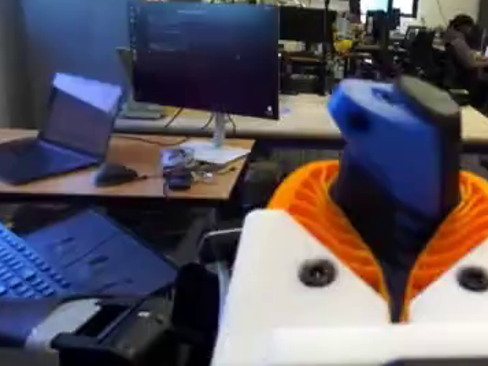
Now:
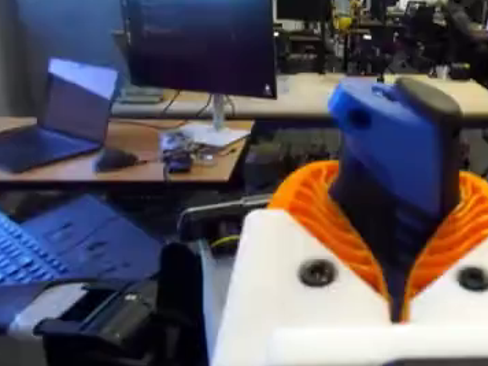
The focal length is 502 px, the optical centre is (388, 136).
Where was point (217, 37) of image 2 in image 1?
[222, 57]
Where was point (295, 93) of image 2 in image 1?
[296, 114]
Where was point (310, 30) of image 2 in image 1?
[311, 52]
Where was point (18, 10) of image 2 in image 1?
[24, 23]
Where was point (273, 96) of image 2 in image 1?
[275, 116]
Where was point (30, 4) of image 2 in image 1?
[36, 18]
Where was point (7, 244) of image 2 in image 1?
[10, 257]
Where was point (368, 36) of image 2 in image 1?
[368, 59]
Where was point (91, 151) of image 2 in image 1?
[92, 165]
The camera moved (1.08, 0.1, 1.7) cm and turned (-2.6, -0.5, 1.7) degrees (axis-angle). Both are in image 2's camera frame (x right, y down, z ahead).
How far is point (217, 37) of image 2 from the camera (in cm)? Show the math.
Same point in image 1: (222, 57)
Lens distortion: small
Without the rotation = (222, 57) rotated by (2.6, 0.5, -1.7) degrees = (223, 39)
Parallax in x = 223 - 217 = 6 px, too small to triangulate
Depth ≈ 149.4 cm
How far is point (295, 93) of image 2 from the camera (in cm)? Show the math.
Same point in image 1: (296, 114)
Lens distortion: small
Without the rotation = (296, 114) rotated by (2.6, 0.5, -1.7) degrees = (299, 94)
Parallax in x = 299 - 295 = 4 px, too small to triangulate
Depth ≈ 201.0 cm
